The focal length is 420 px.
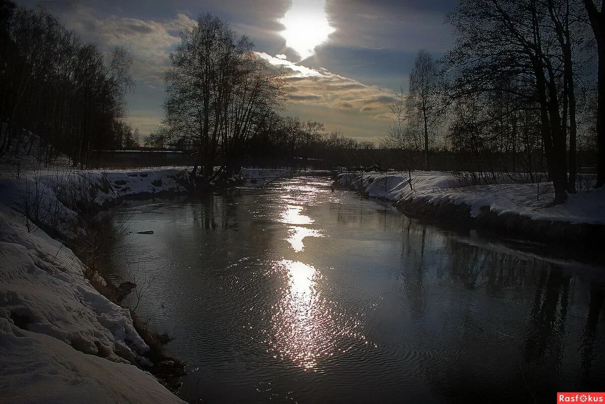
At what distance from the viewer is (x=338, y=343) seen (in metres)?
5.79

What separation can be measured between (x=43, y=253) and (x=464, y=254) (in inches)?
386

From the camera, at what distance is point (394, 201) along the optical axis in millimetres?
25375

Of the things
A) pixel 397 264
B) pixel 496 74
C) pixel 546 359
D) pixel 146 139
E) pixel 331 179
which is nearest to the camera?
pixel 546 359

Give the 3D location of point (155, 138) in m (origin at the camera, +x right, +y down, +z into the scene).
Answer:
(-10.92, -4.72, 31.27)

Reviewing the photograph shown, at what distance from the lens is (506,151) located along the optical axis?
71.1 ft

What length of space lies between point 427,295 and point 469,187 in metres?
13.3

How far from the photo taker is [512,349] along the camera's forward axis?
5621 millimetres

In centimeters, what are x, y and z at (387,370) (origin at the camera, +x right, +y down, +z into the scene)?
(104, 205, 510)

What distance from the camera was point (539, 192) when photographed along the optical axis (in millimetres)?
15133

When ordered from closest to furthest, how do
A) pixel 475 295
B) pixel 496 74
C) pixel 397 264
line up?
pixel 475 295, pixel 397 264, pixel 496 74

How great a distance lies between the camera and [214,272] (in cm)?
912

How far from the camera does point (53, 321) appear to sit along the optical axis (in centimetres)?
420

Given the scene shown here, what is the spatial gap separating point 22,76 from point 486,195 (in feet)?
81.6

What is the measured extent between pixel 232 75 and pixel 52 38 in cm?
1198

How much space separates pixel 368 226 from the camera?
628 inches

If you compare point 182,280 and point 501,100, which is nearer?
point 182,280

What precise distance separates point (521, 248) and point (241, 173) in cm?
4329

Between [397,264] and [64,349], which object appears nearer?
[64,349]

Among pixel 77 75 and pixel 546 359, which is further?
pixel 77 75

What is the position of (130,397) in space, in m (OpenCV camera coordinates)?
(-1.33, 1.51, 3.25)

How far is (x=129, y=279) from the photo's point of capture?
837cm

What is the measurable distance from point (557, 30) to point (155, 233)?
46.9ft
